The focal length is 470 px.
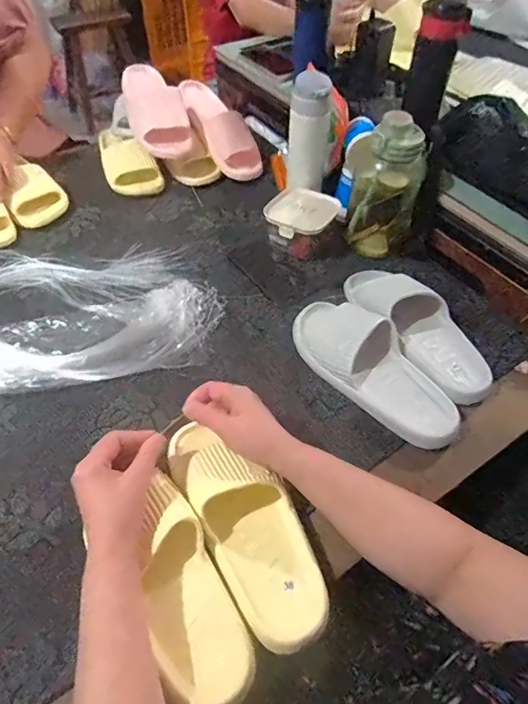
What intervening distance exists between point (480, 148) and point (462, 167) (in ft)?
0.119

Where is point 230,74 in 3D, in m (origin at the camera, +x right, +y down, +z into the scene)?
(-0.076, -0.638, 1.080)

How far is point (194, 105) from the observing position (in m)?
0.971

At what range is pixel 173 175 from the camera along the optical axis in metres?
0.942

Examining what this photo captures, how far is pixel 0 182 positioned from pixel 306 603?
81.2cm

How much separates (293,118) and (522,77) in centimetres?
56.9

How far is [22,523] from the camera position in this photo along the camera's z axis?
0.515m

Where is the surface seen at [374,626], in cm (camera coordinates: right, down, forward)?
(11.4, 28.3, 48.5)

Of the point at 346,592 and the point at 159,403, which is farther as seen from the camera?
the point at 159,403

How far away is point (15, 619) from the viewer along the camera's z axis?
0.456 meters

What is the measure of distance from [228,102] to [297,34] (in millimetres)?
295

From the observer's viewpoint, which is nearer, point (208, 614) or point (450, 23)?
point (208, 614)

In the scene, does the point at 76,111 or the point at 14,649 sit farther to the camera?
the point at 76,111

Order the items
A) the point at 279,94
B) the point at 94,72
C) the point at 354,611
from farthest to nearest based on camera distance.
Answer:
the point at 94,72, the point at 279,94, the point at 354,611

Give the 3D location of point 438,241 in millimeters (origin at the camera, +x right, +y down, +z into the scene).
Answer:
(285, -180, 767)

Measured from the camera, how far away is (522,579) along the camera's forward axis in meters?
0.402

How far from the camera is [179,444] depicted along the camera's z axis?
0.563 m

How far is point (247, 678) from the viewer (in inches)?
16.38

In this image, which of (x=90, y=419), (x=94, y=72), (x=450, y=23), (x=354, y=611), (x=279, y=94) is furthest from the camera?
(x=94, y=72)

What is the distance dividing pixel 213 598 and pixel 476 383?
41.3 centimetres

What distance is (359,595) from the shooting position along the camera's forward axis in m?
0.503

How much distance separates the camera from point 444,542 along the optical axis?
0.441 meters

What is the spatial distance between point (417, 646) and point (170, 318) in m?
0.500
